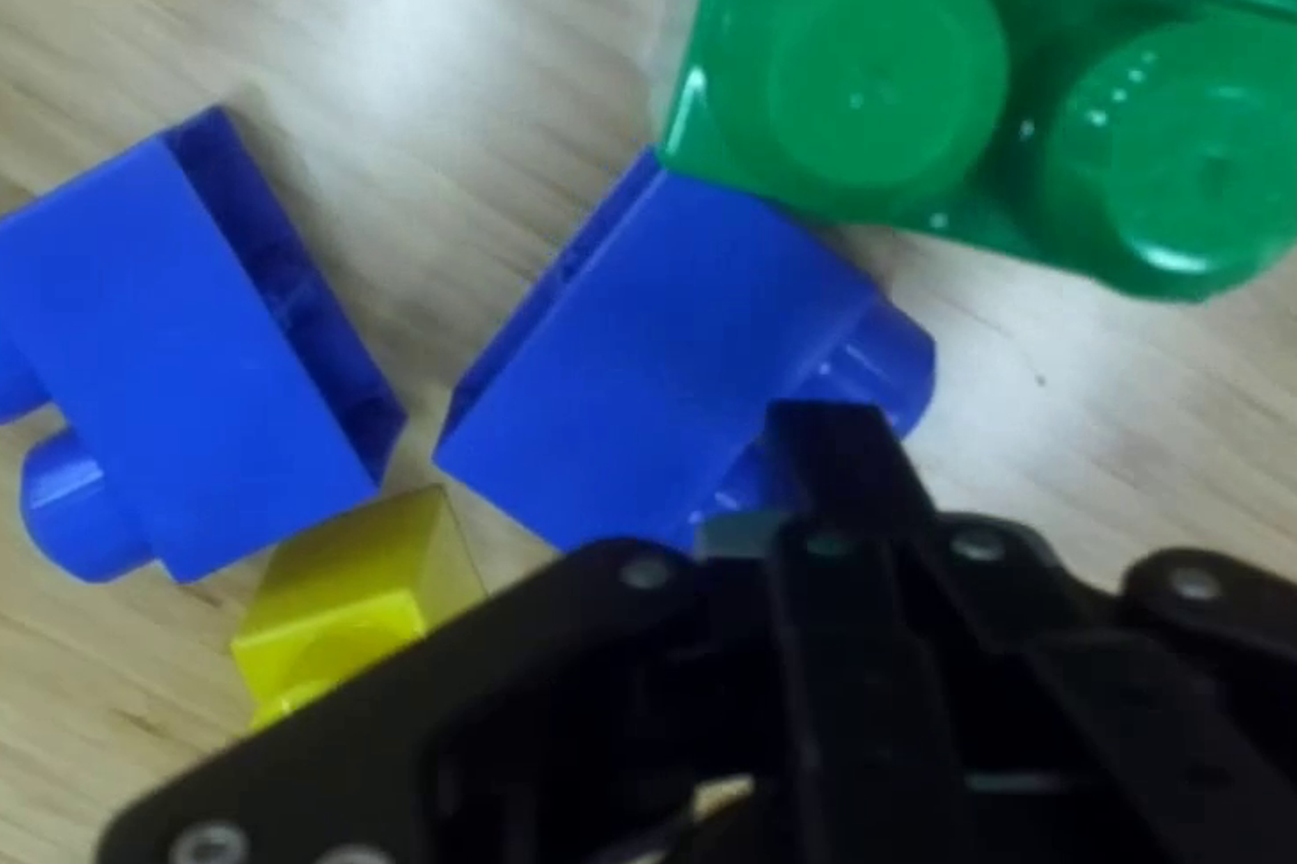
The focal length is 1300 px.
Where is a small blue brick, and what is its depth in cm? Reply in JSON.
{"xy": [132, 306], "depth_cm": 19.2}
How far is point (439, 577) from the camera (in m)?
0.213
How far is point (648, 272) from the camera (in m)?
0.184
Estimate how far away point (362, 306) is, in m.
0.224
